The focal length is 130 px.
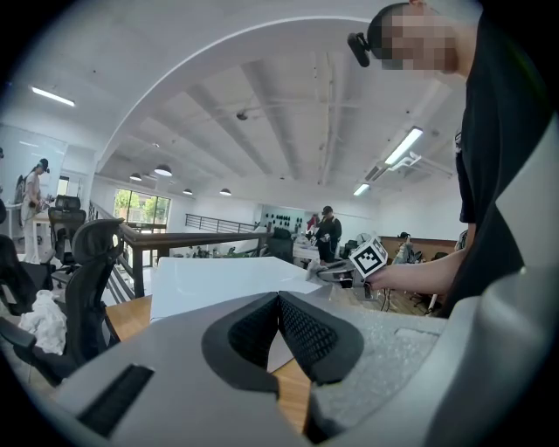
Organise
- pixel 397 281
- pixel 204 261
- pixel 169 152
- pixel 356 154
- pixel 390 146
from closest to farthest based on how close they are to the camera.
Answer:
1. pixel 397 281
2. pixel 204 261
3. pixel 390 146
4. pixel 356 154
5. pixel 169 152

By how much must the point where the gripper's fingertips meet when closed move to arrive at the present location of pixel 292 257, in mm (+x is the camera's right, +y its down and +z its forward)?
(219, 502, 2108)

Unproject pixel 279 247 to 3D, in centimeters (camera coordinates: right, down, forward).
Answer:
(0.3, 35.6, 212.0)

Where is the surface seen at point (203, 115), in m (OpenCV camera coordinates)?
(-1.842, -2.681, 2.420)

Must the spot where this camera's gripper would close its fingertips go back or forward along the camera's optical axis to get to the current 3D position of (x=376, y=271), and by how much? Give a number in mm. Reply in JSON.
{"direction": "forward", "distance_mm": 163}

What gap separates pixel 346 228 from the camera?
15.117ft

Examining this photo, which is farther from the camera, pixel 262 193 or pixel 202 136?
pixel 262 193

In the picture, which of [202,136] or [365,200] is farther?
[365,200]

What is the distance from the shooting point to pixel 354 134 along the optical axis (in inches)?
96.80

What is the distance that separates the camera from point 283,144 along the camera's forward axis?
3432mm

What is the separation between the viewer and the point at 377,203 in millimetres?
4556

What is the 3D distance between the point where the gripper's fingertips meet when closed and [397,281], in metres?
0.303

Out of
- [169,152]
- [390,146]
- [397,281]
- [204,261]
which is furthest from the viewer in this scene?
[169,152]

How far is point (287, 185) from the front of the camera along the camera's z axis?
200.45 inches

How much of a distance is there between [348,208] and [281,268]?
5071 millimetres

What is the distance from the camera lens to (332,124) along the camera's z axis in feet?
7.384

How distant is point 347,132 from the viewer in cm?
247.1

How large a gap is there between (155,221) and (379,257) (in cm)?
743.6

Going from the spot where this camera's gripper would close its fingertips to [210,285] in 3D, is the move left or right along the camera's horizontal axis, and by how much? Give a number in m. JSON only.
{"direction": "left", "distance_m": 0.156}

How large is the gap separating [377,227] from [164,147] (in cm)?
837.7

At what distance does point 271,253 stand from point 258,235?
1.460 feet

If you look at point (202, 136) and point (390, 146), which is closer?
point (390, 146)

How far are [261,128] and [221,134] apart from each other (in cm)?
122.0

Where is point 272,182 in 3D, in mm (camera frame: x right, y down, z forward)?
(-271, -1712, 5167)

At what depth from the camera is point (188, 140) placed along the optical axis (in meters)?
3.125

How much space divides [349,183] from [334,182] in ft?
2.021

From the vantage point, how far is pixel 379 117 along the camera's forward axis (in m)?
1.759
